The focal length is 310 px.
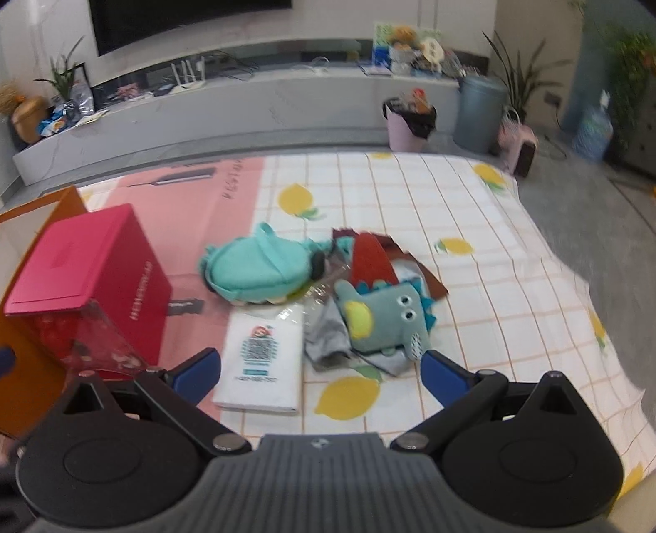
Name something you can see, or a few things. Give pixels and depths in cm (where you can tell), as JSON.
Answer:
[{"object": "teal plush bag", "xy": [255, 268], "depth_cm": 28.2}, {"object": "lemon-print cloth", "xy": [471, 255], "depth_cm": 33.8}, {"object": "red-brown cloth", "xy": [432, 282]}, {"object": "grey cloth", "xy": [326, 342], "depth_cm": 25.1}, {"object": "white printed packet", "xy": [264, 354], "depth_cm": 24.4}]

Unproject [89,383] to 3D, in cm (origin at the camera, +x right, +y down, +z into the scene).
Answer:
(-6.8, 3.3, 6.5)

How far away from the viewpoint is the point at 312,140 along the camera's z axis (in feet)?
4.776

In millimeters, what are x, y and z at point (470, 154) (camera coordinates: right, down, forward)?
(723, -576, 1402)

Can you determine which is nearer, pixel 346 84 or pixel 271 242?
pixel 271 242

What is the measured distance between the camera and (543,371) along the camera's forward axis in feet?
0.778

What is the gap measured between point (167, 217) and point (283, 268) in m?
0.230

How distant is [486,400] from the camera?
7.1 cm

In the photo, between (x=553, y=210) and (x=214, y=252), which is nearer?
(x=214, y=252)

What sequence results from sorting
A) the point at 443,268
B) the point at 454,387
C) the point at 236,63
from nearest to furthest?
the point at 454,387
the point at 443,268
the point at 236,63

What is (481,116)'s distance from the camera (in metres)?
1.279

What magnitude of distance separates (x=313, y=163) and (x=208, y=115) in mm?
1319

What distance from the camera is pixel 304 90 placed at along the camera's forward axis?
4.570ft

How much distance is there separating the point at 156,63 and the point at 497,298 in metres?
2.028

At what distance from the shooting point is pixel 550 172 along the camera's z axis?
135.5 cm

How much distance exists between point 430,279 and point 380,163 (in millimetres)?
242

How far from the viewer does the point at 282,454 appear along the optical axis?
0.049 metres

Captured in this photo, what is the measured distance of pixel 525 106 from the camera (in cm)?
148.0
